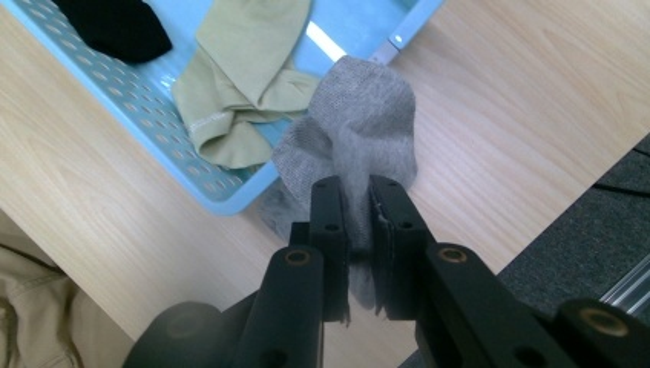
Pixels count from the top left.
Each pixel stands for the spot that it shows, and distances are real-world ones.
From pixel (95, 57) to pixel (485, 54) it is 289 millimetres.
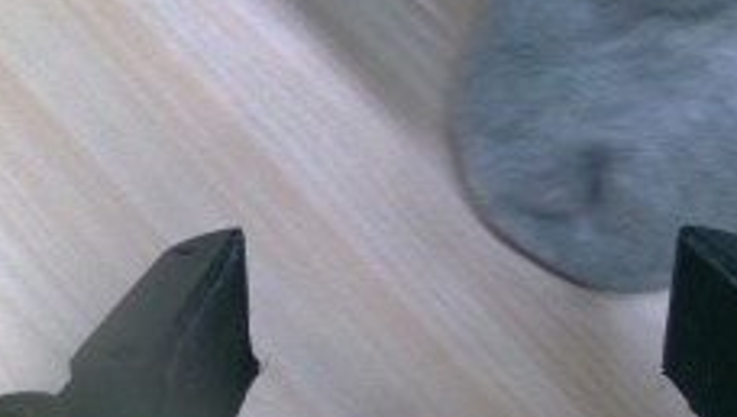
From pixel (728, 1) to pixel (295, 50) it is 83 millimetres.
